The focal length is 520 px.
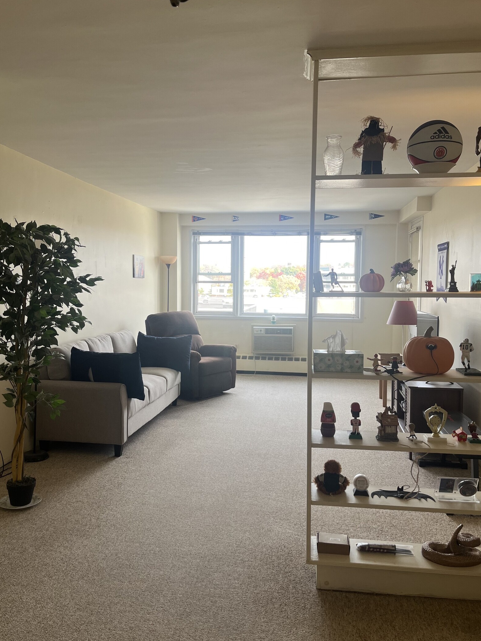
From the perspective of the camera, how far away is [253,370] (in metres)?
8.13

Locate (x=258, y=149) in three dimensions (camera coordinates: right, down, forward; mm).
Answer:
(148, -1372, 4118)

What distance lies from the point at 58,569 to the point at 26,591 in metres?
0.20

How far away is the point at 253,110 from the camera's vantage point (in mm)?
3177

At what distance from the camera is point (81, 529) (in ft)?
9.87

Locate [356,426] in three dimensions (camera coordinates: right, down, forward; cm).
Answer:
(57, 52, 254)

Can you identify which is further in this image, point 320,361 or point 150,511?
point 150,511

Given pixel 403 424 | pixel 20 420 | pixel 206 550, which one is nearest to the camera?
pixel 206 550

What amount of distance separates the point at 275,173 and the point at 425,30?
2.95 m

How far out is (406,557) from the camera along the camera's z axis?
2.45 metres

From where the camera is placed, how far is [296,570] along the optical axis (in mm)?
2610

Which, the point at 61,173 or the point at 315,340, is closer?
the point at 61,173

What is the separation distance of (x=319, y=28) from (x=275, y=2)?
29 centimetres

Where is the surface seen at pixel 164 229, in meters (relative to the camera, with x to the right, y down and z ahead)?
(-1.18, -1.41, 7.99)

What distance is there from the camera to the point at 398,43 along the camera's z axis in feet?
7.34

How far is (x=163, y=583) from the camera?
2483 millimetres

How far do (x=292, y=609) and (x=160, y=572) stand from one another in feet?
2.25

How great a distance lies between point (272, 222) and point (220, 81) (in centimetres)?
529

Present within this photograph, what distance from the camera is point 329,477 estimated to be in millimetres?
2521

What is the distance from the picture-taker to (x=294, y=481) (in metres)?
3.76

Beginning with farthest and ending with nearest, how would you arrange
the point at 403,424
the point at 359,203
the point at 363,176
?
the point at 359,203 → the point at 403,424 → the point at 363,176

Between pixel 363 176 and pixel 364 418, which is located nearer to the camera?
pixel 363 176

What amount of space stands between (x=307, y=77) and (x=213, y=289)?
5.90 metres
